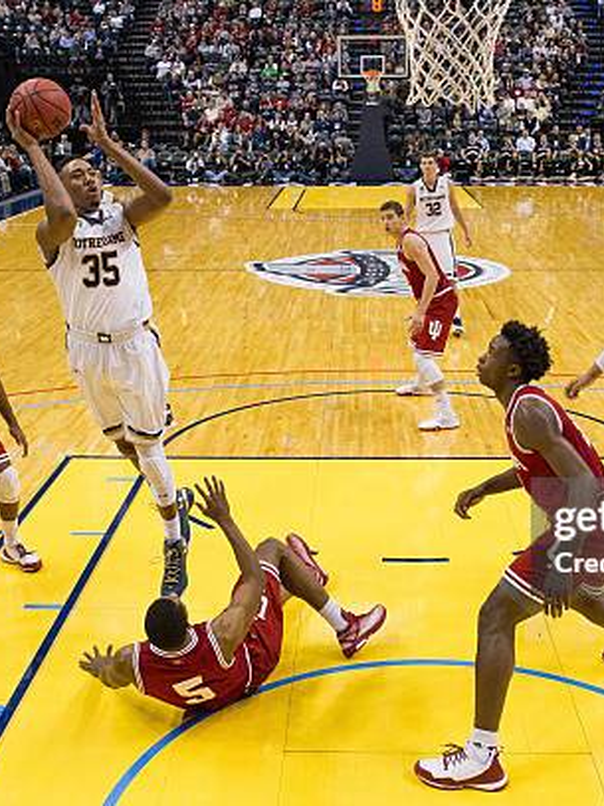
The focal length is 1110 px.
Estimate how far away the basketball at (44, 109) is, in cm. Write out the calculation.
Edges: (20, 83), (63, 130)
Actual size ≈ 30.2 cm
Apparent size = √((63 − 20)² + (130 − 83)²) = 64 px
Depth = focal length × actual size / apparent size = 1110 × 30.2 / 64 = 523.8 cm
